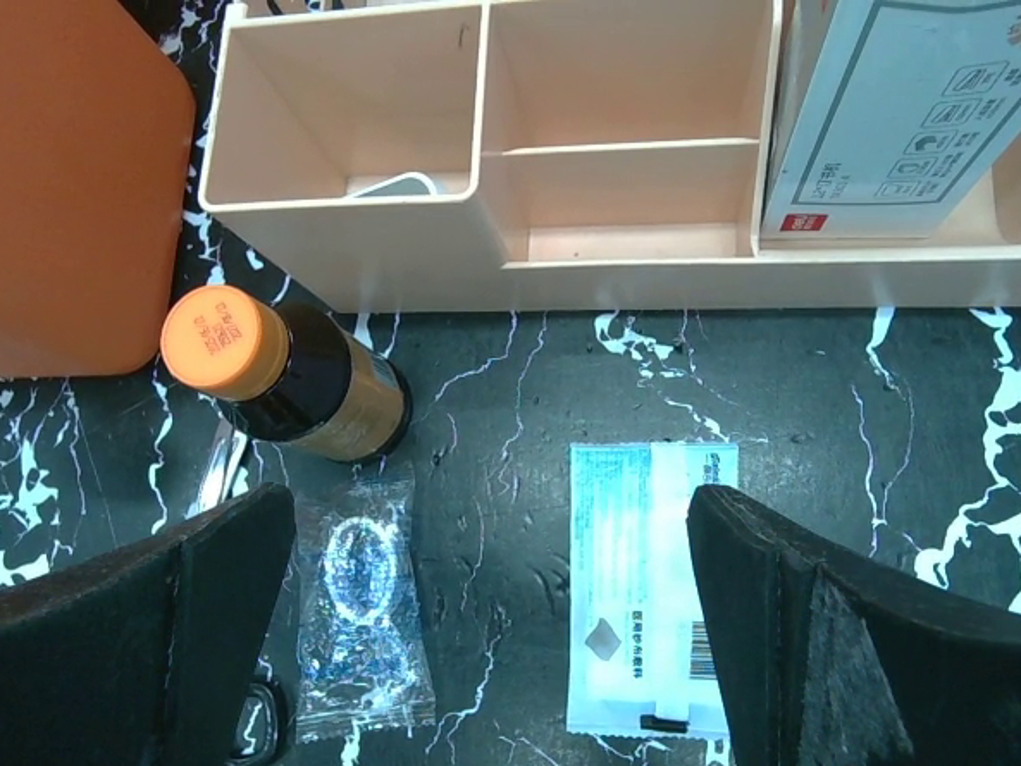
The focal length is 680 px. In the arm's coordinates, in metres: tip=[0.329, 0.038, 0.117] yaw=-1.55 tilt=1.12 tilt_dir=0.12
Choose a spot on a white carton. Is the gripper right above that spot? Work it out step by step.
White carton: pixel (901, 95)
Going straight down, the gripper lands at: (555, 529)
Gap right in the picture ≈ 0.095 m
Gap up in the picture ≈ 0.086 m
Picture right, in the arm's axes = (cos(yaw), sin(yaw)) = (cos(-1.55), sin(-1.55)) = (0.021, -1.000)
Picture up, in the arm's axes = (-sin(yaw), cos(yaw)) = (1.000, 0.021)
Move = gap right · picture right + gap up · picture up = 0.095 · (0.021, -1.000) + 0.086 · (1.000, 0.021) = (0.088, -0.093) m
Target = tip + move = (0.329, 0.038) + (0.088, -0.093) = (0.417, -0.055) m
Distance to move = √(0.088² + (-0.093)²) = 0.128 m
Lined up (within 0.02 m)? 0.128 ≥ 0.02, so no
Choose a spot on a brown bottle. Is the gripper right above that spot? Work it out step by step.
Brown bottle: pixel (293, 379)
Going straight down, the gripper lands at: (555, 529)
Gap right in the picture ≈ -0.063 m
Gap up in the picture ≈ 0.037 m
Picture right, in the arm's axes = (cos(yaw), sin(yaw)) = (cos(-1.55), sin(-1.55)) = (0.021, -1.000)
Picture up, in the arm's axes = (-sin(yaw), cos(yaw)) = (1.000, 0.021)
Move = gap right · picture right + gap up · picture up = -0.063 · (0.021, -1.000) + 0.037 · (1.000, 0.021) = (0.036, 0.064) m
Target = tip + move = (0.329, 0.038) + (0.036, 0.064) = (0.365, 0.102) m
Distance to move = √(0.036² + 0.064²) = 0.073 m
Lined up (within 0.02 m)? 0.073 ≥ 0.02, so no
